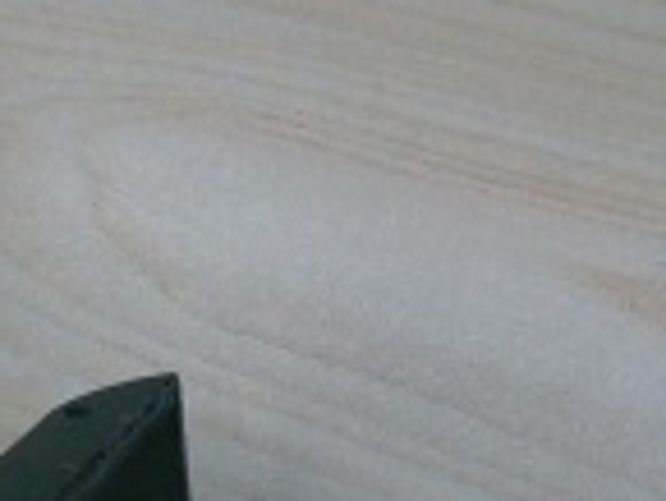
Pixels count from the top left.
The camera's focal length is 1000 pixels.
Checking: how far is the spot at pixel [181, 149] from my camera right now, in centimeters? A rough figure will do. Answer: 14
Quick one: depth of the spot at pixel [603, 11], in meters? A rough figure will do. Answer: 0.14
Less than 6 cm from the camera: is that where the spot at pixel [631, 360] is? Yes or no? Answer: no
